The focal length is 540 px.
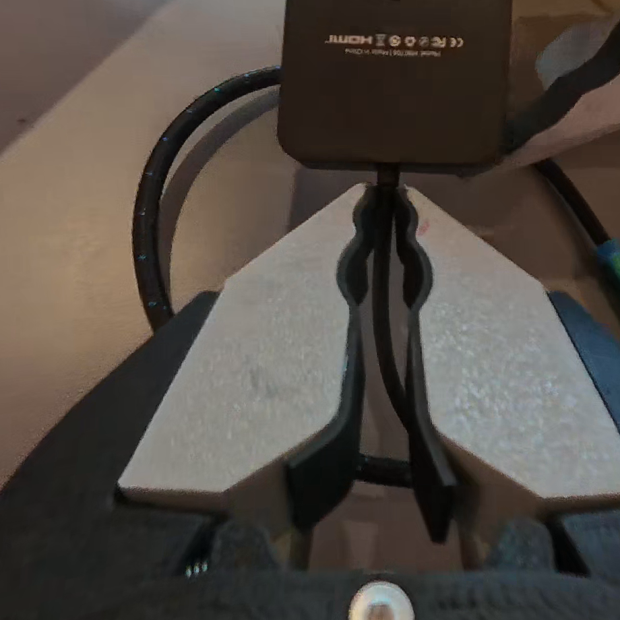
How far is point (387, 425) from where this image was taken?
0.177 m

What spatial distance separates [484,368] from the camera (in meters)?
0.080

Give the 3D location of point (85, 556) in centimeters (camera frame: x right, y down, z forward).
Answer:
(-2.3, 2.5, 6.6)

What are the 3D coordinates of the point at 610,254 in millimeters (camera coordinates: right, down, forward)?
(121, -23, 200)

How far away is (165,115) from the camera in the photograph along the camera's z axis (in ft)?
0.640

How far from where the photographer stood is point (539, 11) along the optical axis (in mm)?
253

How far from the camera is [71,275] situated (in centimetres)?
17.4

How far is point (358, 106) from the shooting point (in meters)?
0.136

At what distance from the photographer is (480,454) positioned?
2.72 inches

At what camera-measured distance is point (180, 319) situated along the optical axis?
9.4 centimetres

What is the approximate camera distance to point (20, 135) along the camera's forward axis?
18.4 centimetres

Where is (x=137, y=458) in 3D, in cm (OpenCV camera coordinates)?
(-2.1, 1.8, 7.5)
